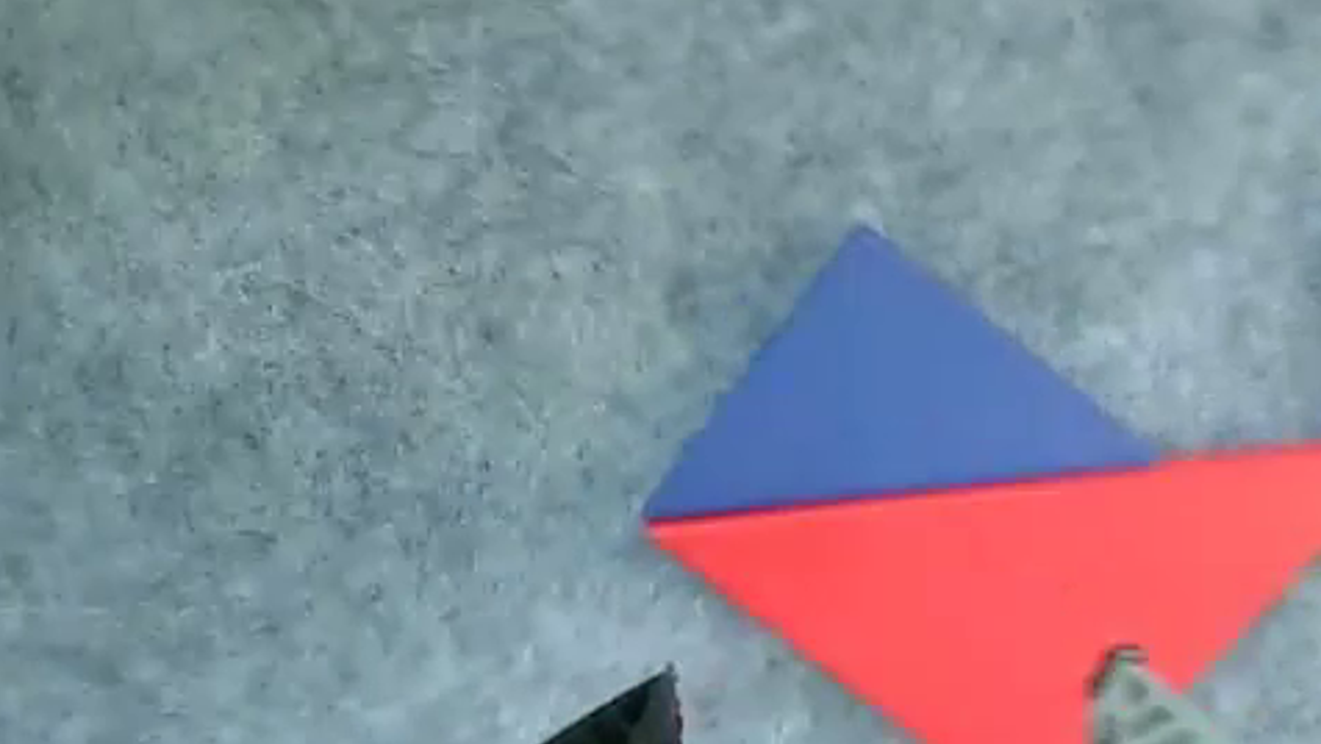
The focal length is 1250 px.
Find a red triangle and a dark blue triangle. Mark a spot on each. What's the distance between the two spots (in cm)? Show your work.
Red triangle: at (967, 609), depth ~ 16.3 cm
Dark blue triangle: at (889, 390), depth ~ 15.7 cm
Gap in the image plane ~ 3.0 cm
Depth gap = 16.3 - 15.7 = 0.6 cm
Straight-line distance = sqrt(gap in the image plane**2 + depth gap**2) = sqrt(3.0**2 + 0.6**2) = 3.1 cm
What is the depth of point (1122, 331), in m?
0.160
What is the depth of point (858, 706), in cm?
17.8
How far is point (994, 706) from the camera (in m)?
0.167
